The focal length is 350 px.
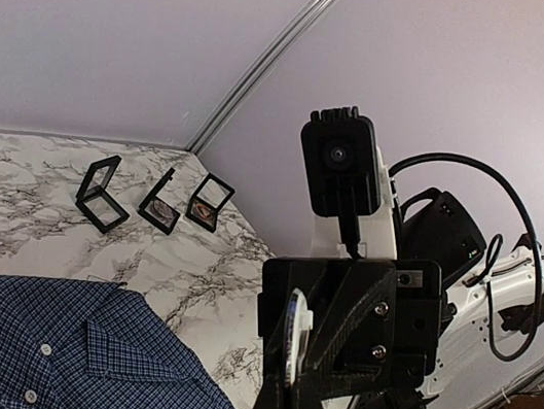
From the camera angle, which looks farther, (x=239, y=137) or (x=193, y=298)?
(x=239, y=137)

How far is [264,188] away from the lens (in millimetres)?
880

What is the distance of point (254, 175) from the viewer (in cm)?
89.2

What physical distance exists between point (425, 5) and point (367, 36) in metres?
0.166

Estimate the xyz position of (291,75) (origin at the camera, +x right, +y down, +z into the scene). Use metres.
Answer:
(0.048, -0.325, 0.838)

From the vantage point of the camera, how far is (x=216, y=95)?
85.4 cm

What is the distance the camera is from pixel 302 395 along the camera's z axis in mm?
77

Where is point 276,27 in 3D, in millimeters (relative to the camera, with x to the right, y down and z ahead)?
(7, -439, 787)

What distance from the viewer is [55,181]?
0.480 meters

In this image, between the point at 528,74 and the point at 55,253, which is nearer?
the point at 55,253

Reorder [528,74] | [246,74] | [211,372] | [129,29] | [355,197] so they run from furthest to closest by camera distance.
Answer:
[246,74], [528,74], [129,29], [211,372], [355,197]

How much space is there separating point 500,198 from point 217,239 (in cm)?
61.0

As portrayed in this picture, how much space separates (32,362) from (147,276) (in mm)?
249

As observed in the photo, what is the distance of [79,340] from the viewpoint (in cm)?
32.8

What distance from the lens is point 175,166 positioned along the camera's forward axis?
0.797 meters

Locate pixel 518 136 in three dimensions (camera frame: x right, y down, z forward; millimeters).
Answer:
(529, -148, 606)

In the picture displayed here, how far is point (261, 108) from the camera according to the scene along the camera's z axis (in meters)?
0.877

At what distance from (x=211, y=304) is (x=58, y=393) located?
0.302 m

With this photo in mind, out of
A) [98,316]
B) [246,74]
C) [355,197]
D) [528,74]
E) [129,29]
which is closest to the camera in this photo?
[355,197]

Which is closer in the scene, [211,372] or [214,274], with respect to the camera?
[211,372]

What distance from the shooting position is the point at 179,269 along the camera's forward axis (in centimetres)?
55.5

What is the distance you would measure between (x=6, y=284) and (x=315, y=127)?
1.129 feet

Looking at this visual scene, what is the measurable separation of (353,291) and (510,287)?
0.290 m
